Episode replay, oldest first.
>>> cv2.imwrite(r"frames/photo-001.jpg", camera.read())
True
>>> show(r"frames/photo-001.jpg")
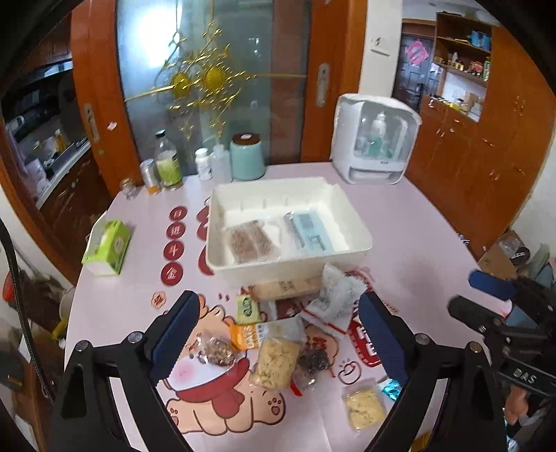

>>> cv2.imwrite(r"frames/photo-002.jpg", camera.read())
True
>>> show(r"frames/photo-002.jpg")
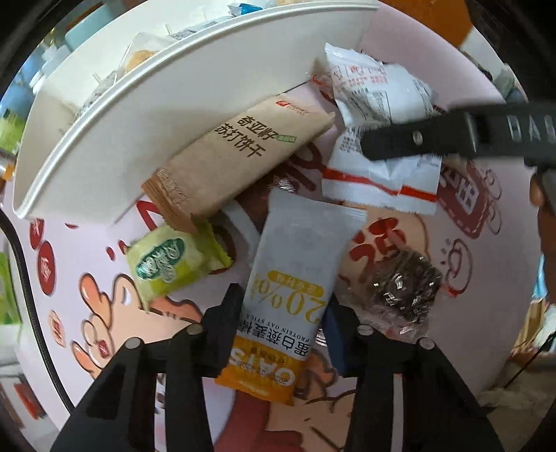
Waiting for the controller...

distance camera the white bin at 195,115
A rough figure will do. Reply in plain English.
The distance from the camera to the white bin at 195,115 comes out to 0.11 m.
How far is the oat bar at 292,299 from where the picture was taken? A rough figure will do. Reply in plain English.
The depth of the oat bar at 292,299 is 0.10 m.
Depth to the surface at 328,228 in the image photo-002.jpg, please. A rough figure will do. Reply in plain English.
Looking through the camera, the surface at 328,228 in the image photo-002.jpg is about 0.10 m away.
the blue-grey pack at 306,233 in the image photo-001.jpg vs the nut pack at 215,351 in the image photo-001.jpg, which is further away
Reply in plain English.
Between the blue-grey pack at 306,233 in the image photo-001.jpg and the nut pack at 215,351 in the image photo-001.jpg, the one lying at greater depth is the blue-grey pack.
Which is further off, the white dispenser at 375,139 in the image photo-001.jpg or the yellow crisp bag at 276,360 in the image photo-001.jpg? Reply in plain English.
From the camera's viewpoint, the farther of the white dispenser at 375,139 in the image photo-001.jpg and the yellow crisp bag at 276,360 in the image photo-001.jpg is the white dispenser.
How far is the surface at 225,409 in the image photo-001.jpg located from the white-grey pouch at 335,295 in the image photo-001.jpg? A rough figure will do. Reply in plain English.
The straight-line distance between the surface at 225,409 in the image photo-001.jpg and the white-grey pouch at 335,295 in the image photo-001.jpg is 0.27 m.
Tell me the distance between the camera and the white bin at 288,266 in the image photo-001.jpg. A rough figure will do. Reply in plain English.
The distance from the camera to the white bin at 288,266 in the image photo-001.jpg comes out to 0.37 m.
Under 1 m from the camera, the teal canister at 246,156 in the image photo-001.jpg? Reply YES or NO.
YES
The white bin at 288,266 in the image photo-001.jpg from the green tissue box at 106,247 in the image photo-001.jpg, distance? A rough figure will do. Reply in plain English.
The vector from the white bin at 288,266 in the image photo-001.jpg to the green tissue box at 106,247 in the image photo-001.jpg has a length of 0.41 m.
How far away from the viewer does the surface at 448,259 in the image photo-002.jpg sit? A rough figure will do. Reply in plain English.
The camera is separated from the surface at 448,259 in the image photo-002.jpg by 0.13 m.
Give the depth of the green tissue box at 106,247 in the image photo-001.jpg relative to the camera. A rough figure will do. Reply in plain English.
The distance between the lens and the green tissue box at 106,247 in the image photo-001.jpg is 0.38 m.
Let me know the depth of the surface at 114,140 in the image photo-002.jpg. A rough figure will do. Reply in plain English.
The scene depth at the surface at 114,140 in the image photo-002.jpg is 0.08 m.
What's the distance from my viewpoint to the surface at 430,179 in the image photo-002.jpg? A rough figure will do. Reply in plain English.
The surface at 430,179 in the image photo-002.jpg lies at roughly 0.11 m from the camera.
